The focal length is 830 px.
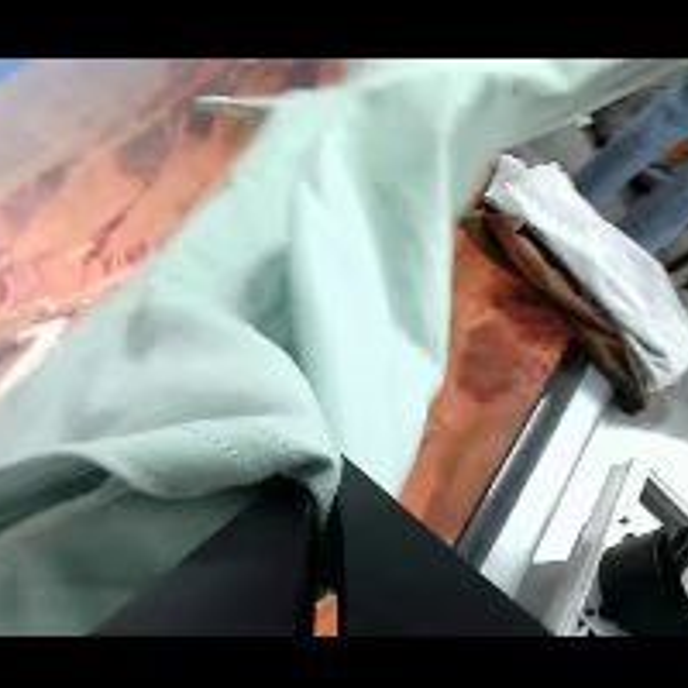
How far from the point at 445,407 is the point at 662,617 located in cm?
27.4

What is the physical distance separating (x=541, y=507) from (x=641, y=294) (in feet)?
1.05

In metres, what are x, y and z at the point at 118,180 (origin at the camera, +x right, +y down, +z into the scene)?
(-0.203, -0.148, 0.744)

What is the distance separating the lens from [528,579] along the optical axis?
2.571 feet

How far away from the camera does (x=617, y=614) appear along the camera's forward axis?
78.5 centimetres

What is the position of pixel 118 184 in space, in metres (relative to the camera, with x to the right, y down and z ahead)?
(-0.203, -0.144, 0.741)

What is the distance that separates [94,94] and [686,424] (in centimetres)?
79.4

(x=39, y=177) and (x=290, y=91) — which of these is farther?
(x=290, y=91)

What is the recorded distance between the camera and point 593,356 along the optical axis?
3.287 ft

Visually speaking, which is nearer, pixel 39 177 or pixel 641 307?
pixel 39 177

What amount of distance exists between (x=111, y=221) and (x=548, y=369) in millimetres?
517

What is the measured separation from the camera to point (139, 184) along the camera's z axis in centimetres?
75.4

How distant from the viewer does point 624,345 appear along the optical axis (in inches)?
38.91

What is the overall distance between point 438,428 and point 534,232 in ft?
0.94

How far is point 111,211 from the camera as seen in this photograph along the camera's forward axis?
72.3 centimetres

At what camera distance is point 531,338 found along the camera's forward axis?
96.5 cm

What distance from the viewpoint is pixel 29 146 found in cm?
70.7

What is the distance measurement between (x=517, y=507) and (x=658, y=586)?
0.479 feet

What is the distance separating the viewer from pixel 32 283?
0.65m

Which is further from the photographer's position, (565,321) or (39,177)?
(565,321)

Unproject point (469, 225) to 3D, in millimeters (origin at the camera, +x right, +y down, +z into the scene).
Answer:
(149, -141, 991)
